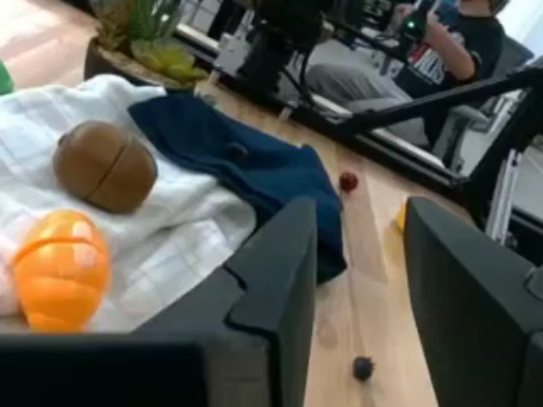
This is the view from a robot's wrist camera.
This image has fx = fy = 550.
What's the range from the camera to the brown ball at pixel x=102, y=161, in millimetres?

354 millimetres

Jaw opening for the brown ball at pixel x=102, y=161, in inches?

2.5 inches

